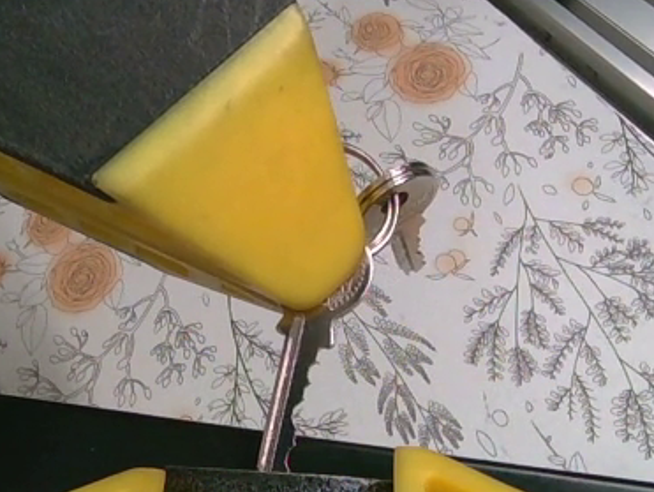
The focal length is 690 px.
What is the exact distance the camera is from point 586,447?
264 mm

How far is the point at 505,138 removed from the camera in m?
0.33

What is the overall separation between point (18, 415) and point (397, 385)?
7.45 inches

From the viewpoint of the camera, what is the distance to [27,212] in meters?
0.36

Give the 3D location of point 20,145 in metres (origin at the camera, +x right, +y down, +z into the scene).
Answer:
(-0.037, -0.012, 0.079)

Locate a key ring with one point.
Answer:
(392, 193)

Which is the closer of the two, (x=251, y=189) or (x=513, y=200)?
(x=251, y=189)

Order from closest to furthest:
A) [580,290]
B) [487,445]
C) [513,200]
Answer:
[487,445] → [580,290] → [513,200]

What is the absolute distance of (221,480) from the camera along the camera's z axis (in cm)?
8.7

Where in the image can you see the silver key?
(288, 387)

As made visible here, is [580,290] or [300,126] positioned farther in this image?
[580,290]

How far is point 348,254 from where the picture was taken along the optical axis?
0.10 m

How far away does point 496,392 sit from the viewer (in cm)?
27.8

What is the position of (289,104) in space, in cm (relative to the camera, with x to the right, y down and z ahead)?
(-0.5, -1.8, 8.9)

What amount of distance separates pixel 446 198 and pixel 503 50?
3.56 inches

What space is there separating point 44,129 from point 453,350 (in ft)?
0.76

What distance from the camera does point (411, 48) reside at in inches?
14.38

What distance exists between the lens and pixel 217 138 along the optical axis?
8.5 centimetres
